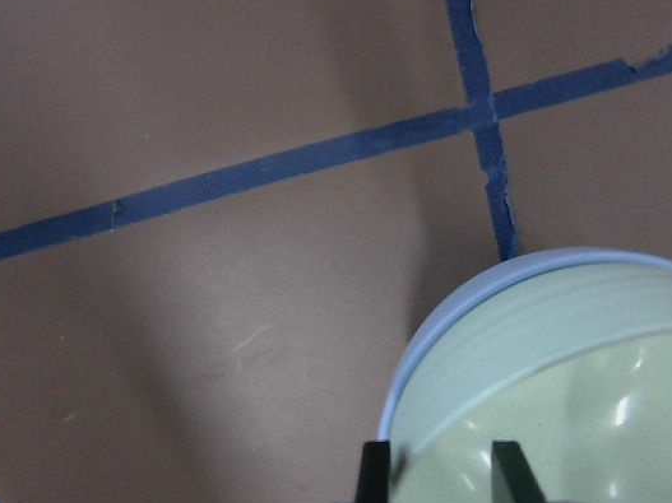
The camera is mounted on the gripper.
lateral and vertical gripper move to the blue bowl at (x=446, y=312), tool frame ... right: 0.4 cm; up: 3.9 cm
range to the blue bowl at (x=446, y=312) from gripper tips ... 5.2 cm
